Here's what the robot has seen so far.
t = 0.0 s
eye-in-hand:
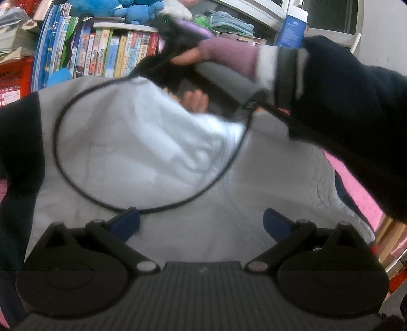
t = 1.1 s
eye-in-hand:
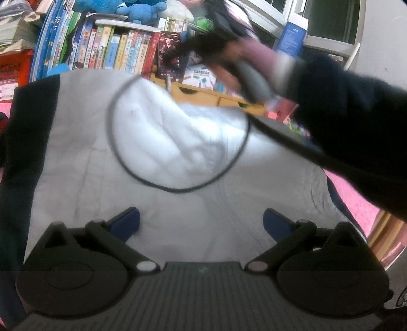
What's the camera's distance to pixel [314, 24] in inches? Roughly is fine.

27in

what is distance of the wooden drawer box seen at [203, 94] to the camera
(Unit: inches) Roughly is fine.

23in

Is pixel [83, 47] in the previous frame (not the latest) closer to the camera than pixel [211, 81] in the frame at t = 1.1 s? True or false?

true

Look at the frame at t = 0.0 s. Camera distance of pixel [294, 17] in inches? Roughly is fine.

22in

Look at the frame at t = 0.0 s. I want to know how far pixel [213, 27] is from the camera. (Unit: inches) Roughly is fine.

22in

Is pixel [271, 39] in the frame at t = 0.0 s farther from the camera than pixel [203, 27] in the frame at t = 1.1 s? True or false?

true

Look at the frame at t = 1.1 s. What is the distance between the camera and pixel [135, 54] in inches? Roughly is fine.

18in

